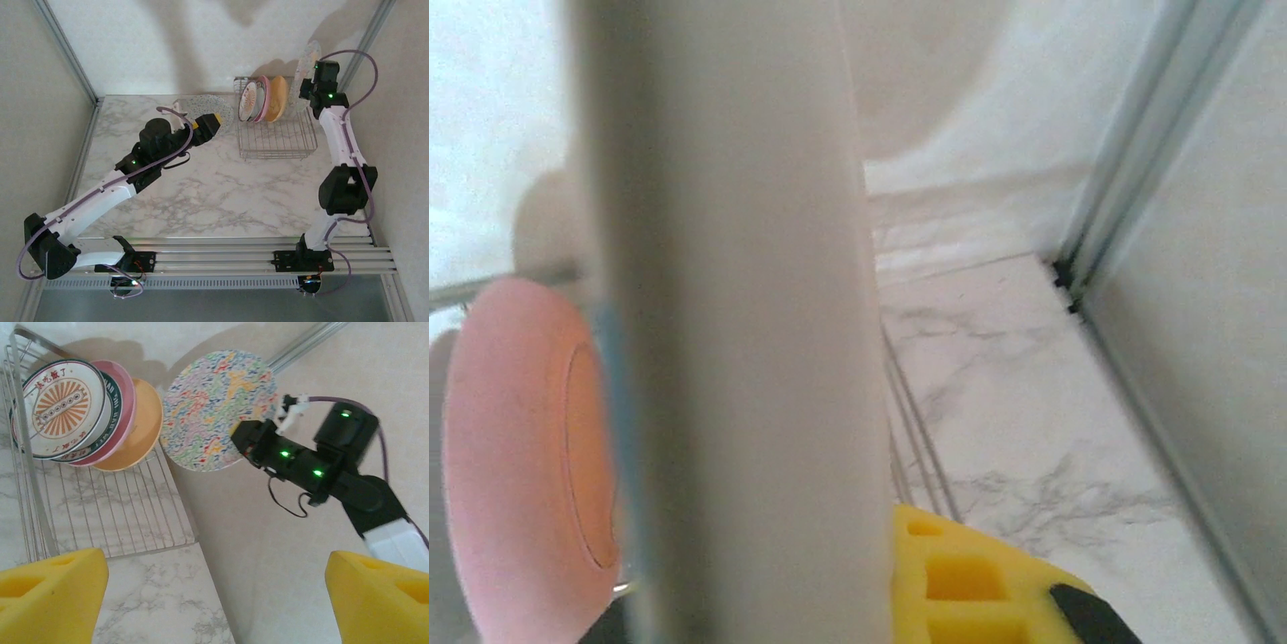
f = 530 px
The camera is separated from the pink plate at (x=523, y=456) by 20.5 cm.
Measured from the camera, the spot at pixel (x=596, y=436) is 26.5 cm away.
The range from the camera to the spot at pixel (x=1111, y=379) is 41.7 cm.
